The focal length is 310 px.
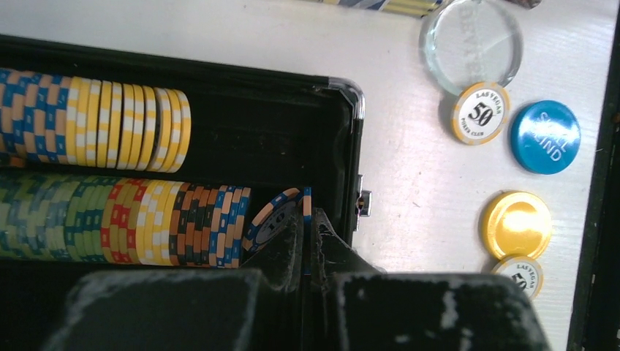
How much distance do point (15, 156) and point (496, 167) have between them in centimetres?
26.0

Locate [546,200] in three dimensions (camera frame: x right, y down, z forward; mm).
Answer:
(164, 17, 217)

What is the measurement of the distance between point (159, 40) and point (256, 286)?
7.17 inches

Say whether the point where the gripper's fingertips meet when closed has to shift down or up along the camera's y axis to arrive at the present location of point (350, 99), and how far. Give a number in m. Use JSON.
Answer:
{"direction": "up", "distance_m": 0.055}

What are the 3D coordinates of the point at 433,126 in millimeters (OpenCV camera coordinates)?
(78, -32, 201)

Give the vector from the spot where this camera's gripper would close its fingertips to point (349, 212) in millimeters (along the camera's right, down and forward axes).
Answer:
(20, 0, 2)

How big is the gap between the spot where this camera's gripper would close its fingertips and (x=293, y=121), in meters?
0.054

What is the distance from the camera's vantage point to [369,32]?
192 millimetres

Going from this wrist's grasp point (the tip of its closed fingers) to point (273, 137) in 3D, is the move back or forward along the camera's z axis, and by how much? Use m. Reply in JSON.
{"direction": "forward", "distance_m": 0.027}

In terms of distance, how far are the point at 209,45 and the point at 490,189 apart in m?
0.200

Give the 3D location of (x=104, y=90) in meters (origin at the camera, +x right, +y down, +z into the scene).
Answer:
(-0.088, -0.037, 0.133)

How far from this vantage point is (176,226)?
0.133m

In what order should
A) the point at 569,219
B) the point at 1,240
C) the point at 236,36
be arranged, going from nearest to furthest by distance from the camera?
the point at 1,240, the point at 236,36, the point at 569,219

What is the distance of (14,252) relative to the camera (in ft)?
0.418

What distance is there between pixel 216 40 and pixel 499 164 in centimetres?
19.6

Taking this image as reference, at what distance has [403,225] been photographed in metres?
0.200

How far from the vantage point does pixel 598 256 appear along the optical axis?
0.811ft

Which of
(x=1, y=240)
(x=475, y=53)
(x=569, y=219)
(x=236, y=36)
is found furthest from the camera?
(x=569, y=219)

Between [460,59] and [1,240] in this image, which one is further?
[460,59]

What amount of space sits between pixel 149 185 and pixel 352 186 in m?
0.093

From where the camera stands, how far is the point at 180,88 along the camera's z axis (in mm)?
150

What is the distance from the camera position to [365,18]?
192 millimetres

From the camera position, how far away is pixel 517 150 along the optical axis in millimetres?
208

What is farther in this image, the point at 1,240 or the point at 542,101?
the point at 542,101

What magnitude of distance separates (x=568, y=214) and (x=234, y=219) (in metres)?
0.231

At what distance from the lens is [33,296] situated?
158 mm

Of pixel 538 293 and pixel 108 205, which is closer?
pixel 108 205
